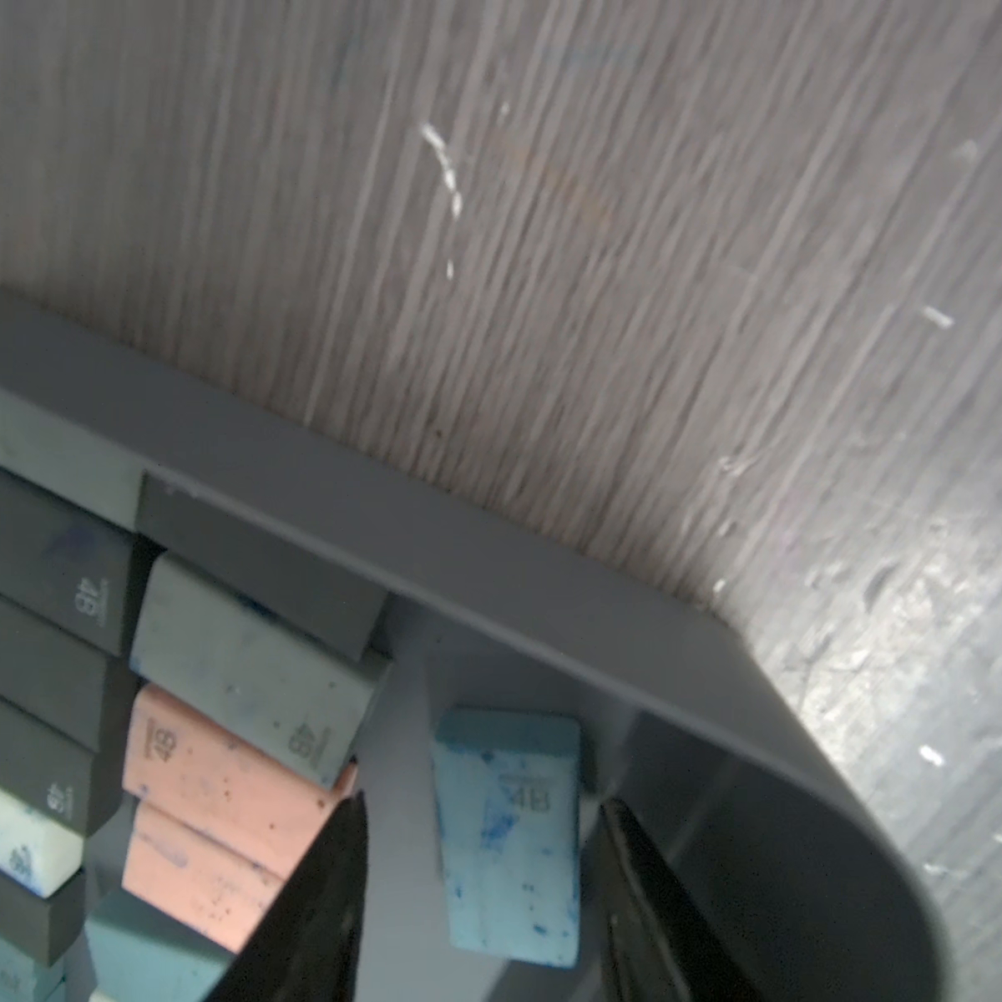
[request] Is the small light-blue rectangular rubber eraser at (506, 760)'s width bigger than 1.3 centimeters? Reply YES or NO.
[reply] YES
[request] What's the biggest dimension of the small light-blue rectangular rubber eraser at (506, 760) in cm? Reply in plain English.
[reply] That's around 4.4 centimeters.
